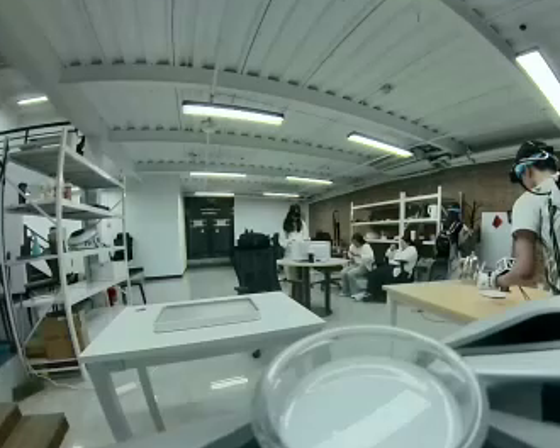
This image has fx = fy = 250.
- Euclidean the surface at (216, 396)–the surface at (477, 68): 3.51 m
- the surface at (338, 199) ↔ the surface at (275, 116) distance: 3.31 m
- camera-nearest of the surface at (365, 94) and the surface at (450, 289): The surface at (450, 289)
- point-to-point distance the surface at (365, 94)–the surface at (289, 109): 1.04 m
- estimated depth of the surface at (289, 109): 3.50 m
- the surface at (275, 116) distance from lens: 3.01 m
- the surface at (216, 396) camera distance: 1.51 m
- the surface at (477, 68) z distance from camera: 1.88 m
